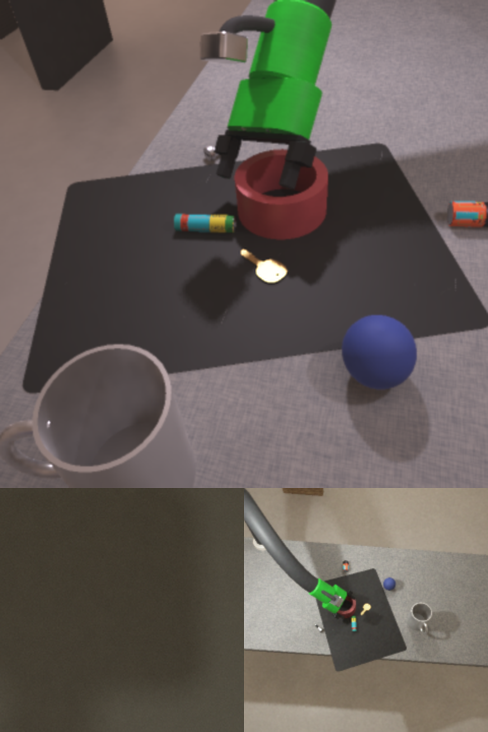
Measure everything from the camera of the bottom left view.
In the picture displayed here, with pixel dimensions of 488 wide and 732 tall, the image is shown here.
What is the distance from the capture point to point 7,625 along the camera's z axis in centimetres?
21.3

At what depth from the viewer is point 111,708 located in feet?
0.63

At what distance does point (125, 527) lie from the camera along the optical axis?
216mm

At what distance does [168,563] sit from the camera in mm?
206

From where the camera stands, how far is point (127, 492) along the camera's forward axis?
221 mm
